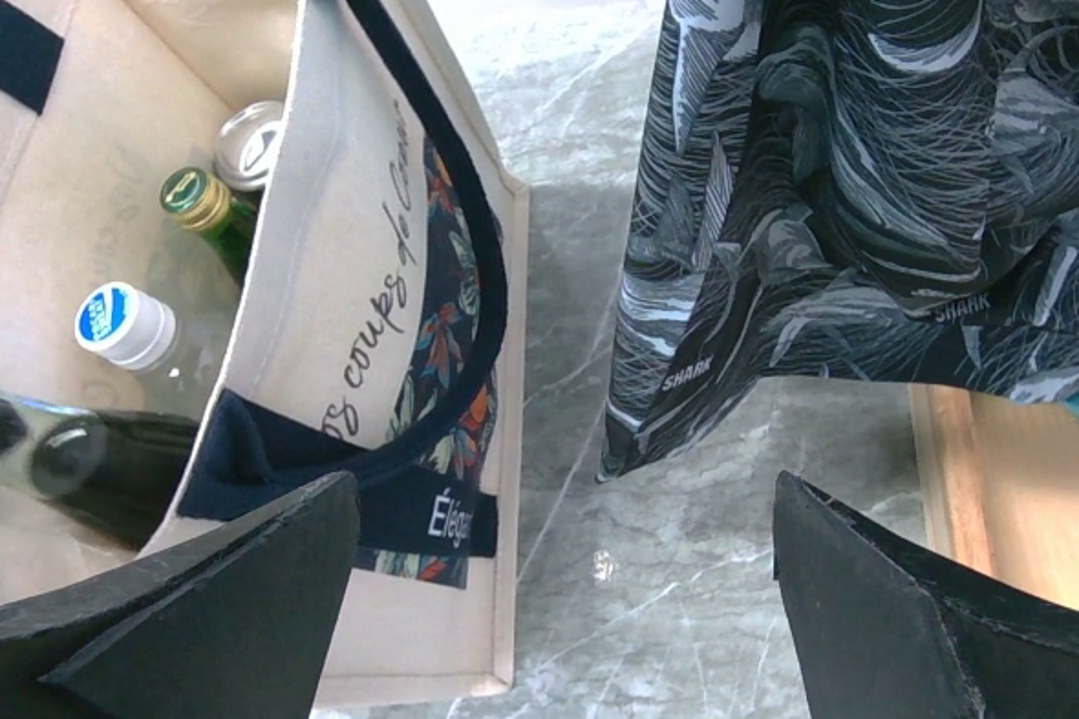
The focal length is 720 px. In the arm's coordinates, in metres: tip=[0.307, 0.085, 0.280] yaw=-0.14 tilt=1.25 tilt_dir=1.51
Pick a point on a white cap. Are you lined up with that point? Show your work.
White cap: at (123, 324)
Going straight down, the gripper lands at: (698, 606)
Error right in the image ≈ -0.197 m
Error up in the image ≈ 0.091 m
Image right, in the arm's axes = (cos(yaw), sin(yaw)) = (cos(-0.14), sin(-0.14)) = (0.990, -0.140)
Image up, in the arm's axes = (-sin(yaw), cos(yaw)) = (0.140, 0.990)
Move = error right · image right + error up · image up = -0.197 · (0.990, -0.140) + 0.091 · (0.140, 0.990) = (-0.182, 0.118) m
Target = tip + move = (0.307, 0.085) + (-0.182, 0.118) = (0.125, 0.203) m
Distance to move = √((-0.182)² + 0.118²) = 0.217 m
Lined up (within 0.02 m)? 0.217 ≥ 0.02, so no
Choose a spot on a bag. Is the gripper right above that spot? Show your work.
Bag: at (375, 361)
Going straight down, the gripper lands at: (698, 606)
Error right in the image ≈ -0.102 m
Error up in the image ≈ 0.079 m
Image right, in the arm's axes = (cos(yaw), sin(yaw)) = (cos(-0.14), sin(-0.14)) = (0.990, -0.140)
Image up, in the arm's axes = (-sin(yaw), cos(yaw)) = (0.140, 0.990)
Move = error right · image right + error up · image up = -0.102 · (0.990, -0.140) + 0.079 · (0.140, 0.990) = (-0.090, 0.092) m
Target = tip + move = (0.307, 0.085) + (-0.090, 0.092) = (0.217, 0.177) m
Distance to move = √((-0.090)² + 0.092²) = 0.129 m
Lined up (within 0.02 m)? 0.129 ≥ 0.02, so no
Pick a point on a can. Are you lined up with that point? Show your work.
Can: at (249, 136)
Going straight down, the gripper lands at: (698, 606)
Error right in the image ≈ -0.212 m
Error up in the image ≈ 0.234 m
Image right, in the arm's axes = (cos(yaw), sin(yaw)) = (cos(-0.14), sin(-0.14)) = (0.990, -0.140)
Image up, in the arm's axes = (-sin(yaw), cos(yaw)) = (0.140, 0.990)
Move = error right · image right + error up · image up = -0.212 · (0.990, -0.140) + 0.234 · (0.140, 0.990) = (-0.177, 0.261) m
Target = tip + move = (0.307, 0.085) + (-0.177, 0.261) = (0.130, 0.346) m
Distance to move = √((-0.177)² + 0.261²) = 0.315 m
Lined up (within 0.02 m)? 0.315 ≥ 0.02, so no
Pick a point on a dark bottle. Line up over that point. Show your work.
Dark bottle: at (196, 196)
Going straight down, the gripper lands at: (698, 606)
Error right in the image ≈ -0.198 m
Error up in the image ≈ 0.166 m
Image right, in the arm's axes = (cos(yaw), sin(yaw)) = (cos(-0.14), sin(-0.14)) = (0.990, -0.140)
Image up, in the arm's axes = (-sin(yaw), cos(yaw)) = (0.140, 0.990)
Move = error right · image right + error up · image up = -0.198 · (0.990, -0.140) + 0.166 · (0.140, 0.990) = (-0.173, 0.192) m
Target = tip + move = (0.307, 0.085) + (-0.173, 0.192) = (0.134, 0.277) m
Distance to move = √((-0.173)² + 0.192²) = 0.258 m
Lined up already (within 0.02 m)? 0.258 ≥ 0.02, so no
